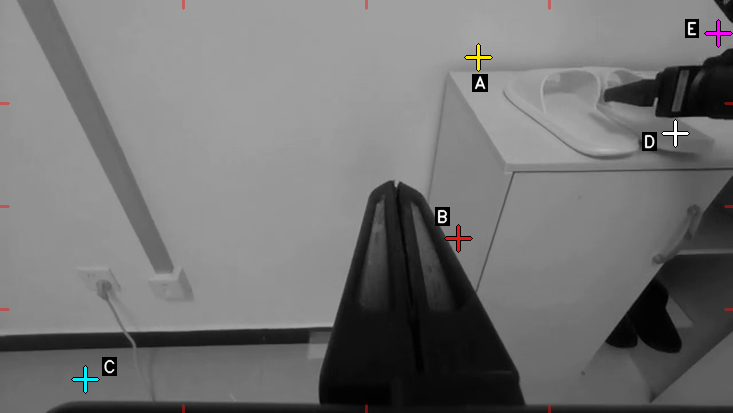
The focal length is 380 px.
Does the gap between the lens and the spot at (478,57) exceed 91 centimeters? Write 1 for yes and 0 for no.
0
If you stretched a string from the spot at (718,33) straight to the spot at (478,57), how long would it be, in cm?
39.2
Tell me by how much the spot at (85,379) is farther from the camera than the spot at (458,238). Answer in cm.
34.1
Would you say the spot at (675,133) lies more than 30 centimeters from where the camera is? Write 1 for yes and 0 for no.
1
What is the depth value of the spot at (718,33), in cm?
58.6
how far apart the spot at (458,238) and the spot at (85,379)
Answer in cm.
94.2
